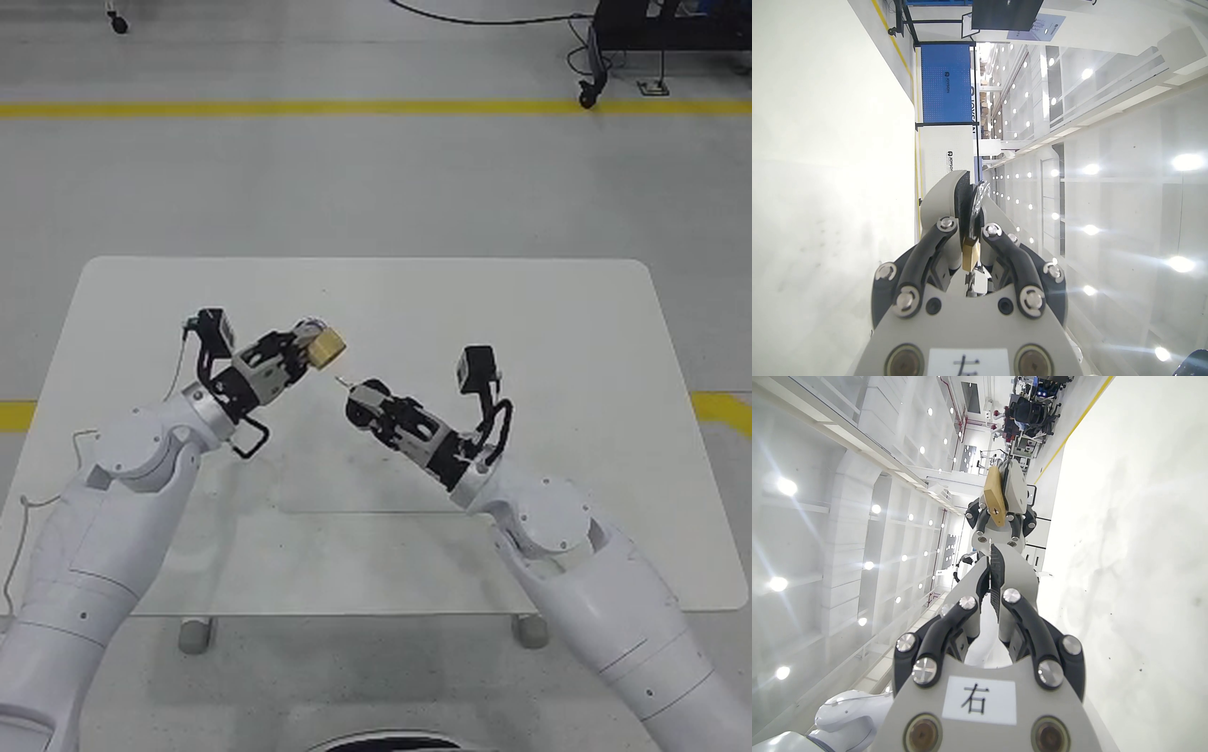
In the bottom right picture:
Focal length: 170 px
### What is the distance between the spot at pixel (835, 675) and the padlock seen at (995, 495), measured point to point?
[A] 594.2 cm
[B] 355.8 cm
A

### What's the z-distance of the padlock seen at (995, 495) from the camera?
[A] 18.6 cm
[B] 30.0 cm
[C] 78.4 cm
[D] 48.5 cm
A

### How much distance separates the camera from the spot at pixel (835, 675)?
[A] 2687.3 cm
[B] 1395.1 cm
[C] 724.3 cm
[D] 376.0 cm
D

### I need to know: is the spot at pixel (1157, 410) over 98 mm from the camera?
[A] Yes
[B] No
A

